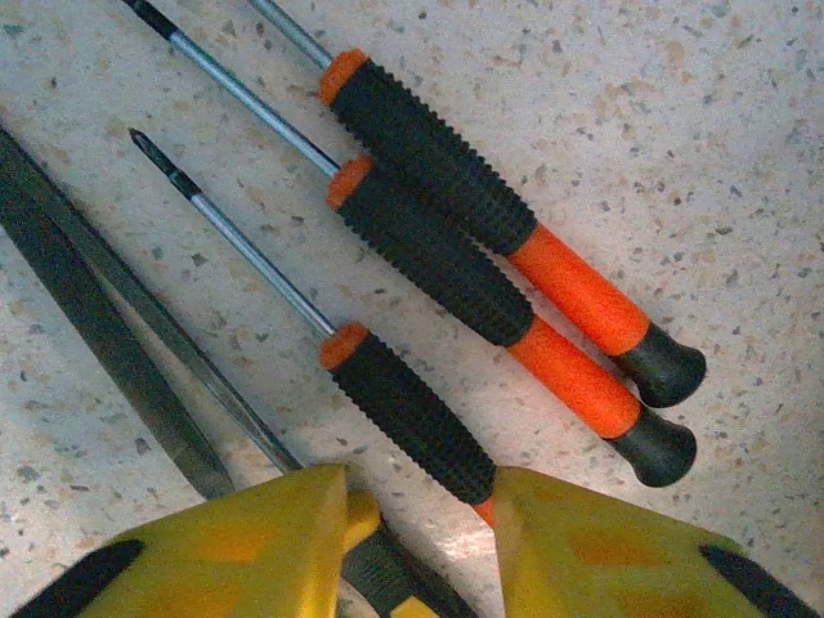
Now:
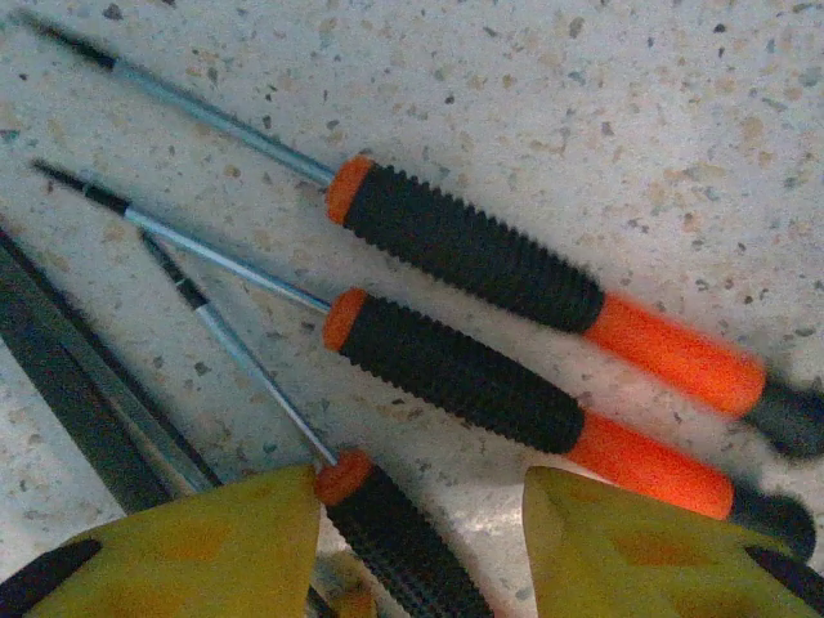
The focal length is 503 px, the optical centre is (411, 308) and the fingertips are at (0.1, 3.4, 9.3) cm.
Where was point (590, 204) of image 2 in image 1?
[544, 112]
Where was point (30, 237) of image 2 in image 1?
[32, 130]
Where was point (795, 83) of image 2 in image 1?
[708, 13]
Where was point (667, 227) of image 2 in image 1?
[609, 134]
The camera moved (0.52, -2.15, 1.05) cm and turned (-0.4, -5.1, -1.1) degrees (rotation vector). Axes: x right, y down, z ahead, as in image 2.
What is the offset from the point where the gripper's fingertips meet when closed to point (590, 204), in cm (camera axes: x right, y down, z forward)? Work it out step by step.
In image 1: (544, 112)
Lens distortion: small
Without the rotation = (544, 112) rotated by (0.4, 5.1, 1.1) degrees = (598, 105)
Parallax in y = 105 - 204 = -99 px
Pixels from centre = 105 - 308 = -203 px
Depth = (focal length * move down - pixels from centre * move ahead) / parallax = (503 * (-2.15) - (-203) * 1.05) / (-99) = (-1081.45 - (-213.15)) / (-99) = -868.3 / (-99) = 8.8 cm
Right of the camera = (x - centre x) * depth / focal length = (590 - 411) * 8.8 / 503 = 3.1 cm
Down from the camera = (y - centre y) * depth / focal length = (204 - 308) * 8.8 / 503 = -1.8 cm
From the fingertips = (right, down, depth) - fingertips = (3.1, -1.8, 8.8) - (0.1, 3.4, 9.3) = (3.0, -5.2, -0.5) cm
Would the fingertips close on that exact spot? no
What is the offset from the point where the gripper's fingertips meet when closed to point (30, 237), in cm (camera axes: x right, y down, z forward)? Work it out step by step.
In image 1: (32, 130)
Lens distortion: small
Without the rotation = (32, 130) rotated by (0.4, 5.1, 1.1) degrees = (100, 130)
Parallax in y = 130 - 237 = -107 px
Pixels from centre = 130 - 308 = -178 px
Depth = (focal length * move down - pixels from centre * move ahead) / parallax = (503 * (-2.15) - (-178) * 1.05) / (-107) = (-1081.45 - (-186.9)) / (-107) = -894.55 / (-107) = 8.4 cm
Right of the camera = (x - centre x) * depth / focal length = (30 - 411) * 8.4 / 503 = -6.4 cm
Down from the camera = (y - centre y) * depth / focal length = (237 - 308) * 8.4 / 503 = -1.2 cm
From the fingertips = (right, down, depth) - fingertips = (-6.4, -1.2, 8.4) - (0.1, 3.4, 9.3) = (-6.5, -4.6, -0.9) cm
Would the fingertips close on that exact spot? no
